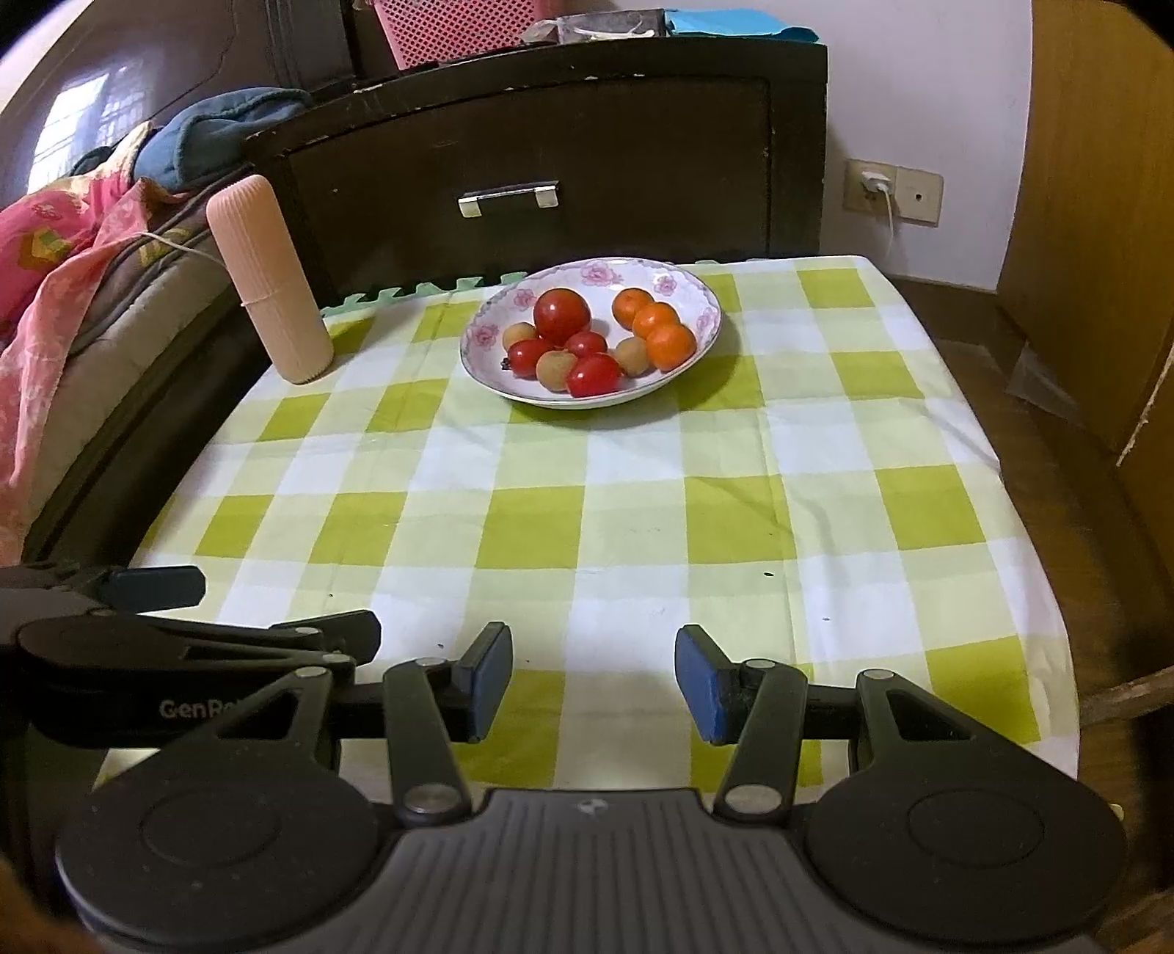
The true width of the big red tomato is 41 millimeters.
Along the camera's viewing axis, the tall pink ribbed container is 352 millimeters out.
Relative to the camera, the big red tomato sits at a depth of 367 millimeters.
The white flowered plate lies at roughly 377 millimeters from the camera.
